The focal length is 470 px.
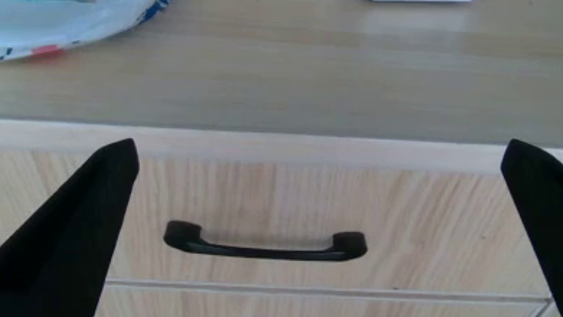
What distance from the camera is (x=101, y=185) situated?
0.10m

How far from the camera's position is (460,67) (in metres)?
0.32

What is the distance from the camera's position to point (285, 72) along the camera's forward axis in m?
0.30

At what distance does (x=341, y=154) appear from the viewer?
0.26 metres

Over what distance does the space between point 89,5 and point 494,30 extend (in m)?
0.28

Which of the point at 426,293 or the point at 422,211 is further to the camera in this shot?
the point at 426,293

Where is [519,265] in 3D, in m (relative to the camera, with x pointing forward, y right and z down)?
(0.336, 0.172, 0.078)

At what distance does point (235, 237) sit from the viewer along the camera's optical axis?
1.035 feet

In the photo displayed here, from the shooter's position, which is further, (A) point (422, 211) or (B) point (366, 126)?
(A) point (422, 211)

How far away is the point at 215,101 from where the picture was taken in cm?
27.3

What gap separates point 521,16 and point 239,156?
269 millimetres

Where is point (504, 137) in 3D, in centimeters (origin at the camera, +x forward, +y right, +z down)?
(26.5, 12.6, -1.1)

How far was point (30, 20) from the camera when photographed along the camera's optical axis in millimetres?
247

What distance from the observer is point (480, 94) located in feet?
0.96

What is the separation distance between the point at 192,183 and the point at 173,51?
91 millimetres

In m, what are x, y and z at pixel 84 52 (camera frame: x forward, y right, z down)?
(0.303, -0.125, -0.067)

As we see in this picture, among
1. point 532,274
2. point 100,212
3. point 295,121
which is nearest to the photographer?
point 100,212

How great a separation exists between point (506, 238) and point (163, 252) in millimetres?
235

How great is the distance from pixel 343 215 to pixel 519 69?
156 mm

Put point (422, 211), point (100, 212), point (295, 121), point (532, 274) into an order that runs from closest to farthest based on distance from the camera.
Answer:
1. point (100, 212)
2. point (295, 121)
3. point (422, 211)
4. point (532, 274)

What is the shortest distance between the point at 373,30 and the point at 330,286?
19.1 centimetres

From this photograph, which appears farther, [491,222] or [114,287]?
[114,287]

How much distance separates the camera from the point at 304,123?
0.26 metres
